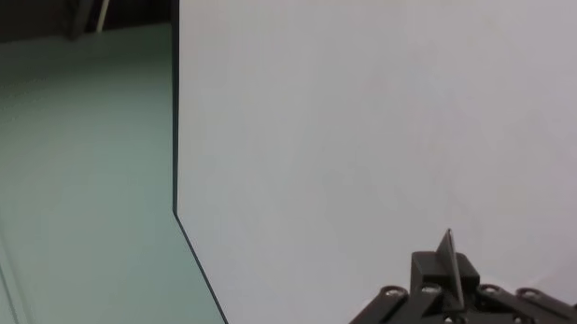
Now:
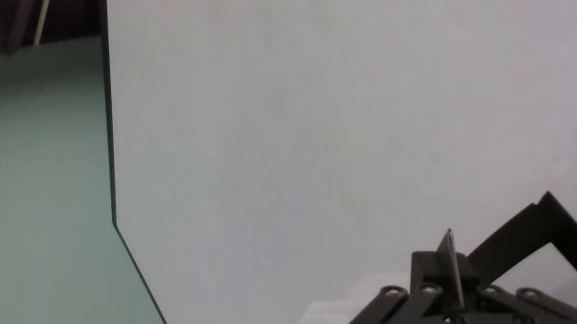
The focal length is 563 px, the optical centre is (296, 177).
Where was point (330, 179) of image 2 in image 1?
[421, 179]
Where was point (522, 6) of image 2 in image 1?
out of view
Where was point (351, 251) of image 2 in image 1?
hidden
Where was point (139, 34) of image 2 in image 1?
[200, 14]
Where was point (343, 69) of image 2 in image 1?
[447, 45]
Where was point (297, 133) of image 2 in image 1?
[381, 123]
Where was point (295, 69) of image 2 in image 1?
[382, 47]
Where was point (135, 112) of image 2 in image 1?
[195, 99]
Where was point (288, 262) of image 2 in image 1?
[362, 270]
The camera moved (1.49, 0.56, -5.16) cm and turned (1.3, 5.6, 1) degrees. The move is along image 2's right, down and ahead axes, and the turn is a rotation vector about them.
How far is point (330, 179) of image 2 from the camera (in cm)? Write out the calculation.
In image 1: (421, 179)
Lens distortion: small
Without the rotation = (421, 179) rotated by (-1.3, -5.6, -1) degrees = (364, 190)
Parallax in x = 364 - 330 = 34 px
Pixels from centre = 364 - 296 = 68 px
Depth = (focal length · move right - pixels from centre · move ahead) / parallax = (563 · 1.49 - 68 · (-5.16)) / 34 = (838.87 - (-350.88)) / 34 = 1189.75 / 34 = 35.0 cm
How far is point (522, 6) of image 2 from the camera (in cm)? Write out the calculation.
In image 1: out of view, so can't triangulate
Depth ≈ 20.7 cm
